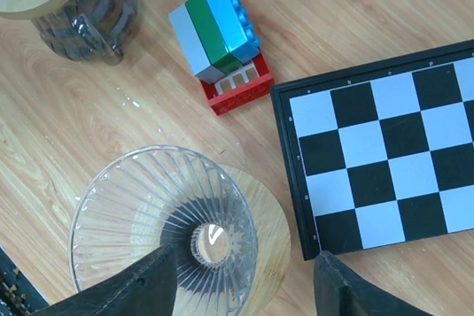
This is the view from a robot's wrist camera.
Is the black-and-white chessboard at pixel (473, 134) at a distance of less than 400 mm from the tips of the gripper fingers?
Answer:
yes
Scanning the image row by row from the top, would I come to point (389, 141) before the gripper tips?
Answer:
yes
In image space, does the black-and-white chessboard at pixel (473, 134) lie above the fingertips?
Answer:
yes
